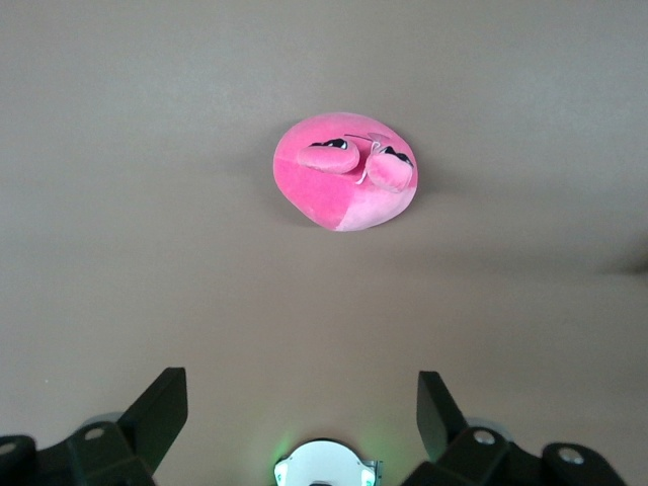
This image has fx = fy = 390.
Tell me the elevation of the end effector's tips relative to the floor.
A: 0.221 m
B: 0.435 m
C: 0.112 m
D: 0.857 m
B
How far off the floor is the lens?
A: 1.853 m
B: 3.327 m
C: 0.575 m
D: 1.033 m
C
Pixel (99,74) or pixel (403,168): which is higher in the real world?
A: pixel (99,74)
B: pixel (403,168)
B
